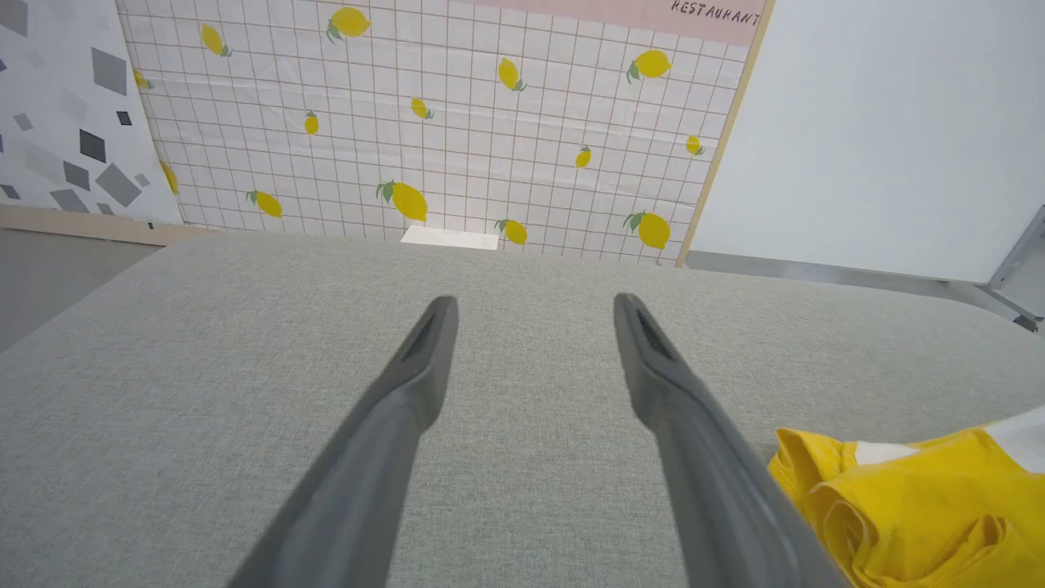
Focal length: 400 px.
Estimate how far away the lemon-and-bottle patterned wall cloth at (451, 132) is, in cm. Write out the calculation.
Actual size: about 125.9 cm
Opposite edges: (153, 132), (721, 132)
Size in the image = 721 - 153 = 568 px
Depth = focal length * actual size / size in the image = 400 * 125.9 / 568 = 88.7 cm
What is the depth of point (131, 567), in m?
0.165
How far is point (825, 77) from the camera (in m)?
0.927
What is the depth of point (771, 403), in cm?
28.7
